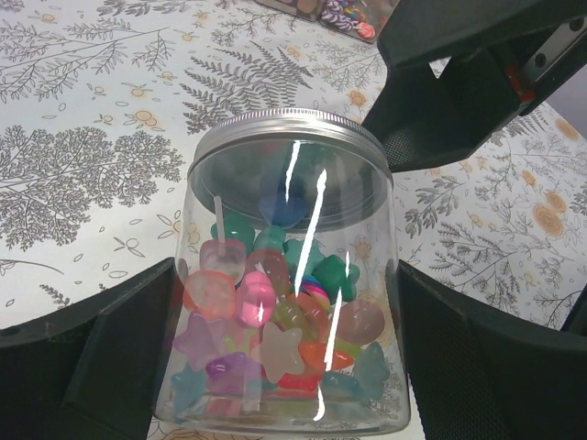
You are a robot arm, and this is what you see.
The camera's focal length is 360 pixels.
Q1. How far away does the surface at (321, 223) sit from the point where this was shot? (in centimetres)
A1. Maybe 11.4 centimetres.

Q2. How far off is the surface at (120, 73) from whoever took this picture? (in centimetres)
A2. The surface at (120, 73) sits about 27.7 centimetres away.

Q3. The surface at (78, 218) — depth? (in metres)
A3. Depth: 0.212 metres.

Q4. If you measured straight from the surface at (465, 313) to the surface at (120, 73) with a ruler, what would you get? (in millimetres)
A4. ~292 millimetres

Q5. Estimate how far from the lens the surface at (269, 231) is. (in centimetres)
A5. About 11.2 centimetres from the camera.

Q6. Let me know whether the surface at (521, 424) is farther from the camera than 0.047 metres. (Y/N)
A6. Y

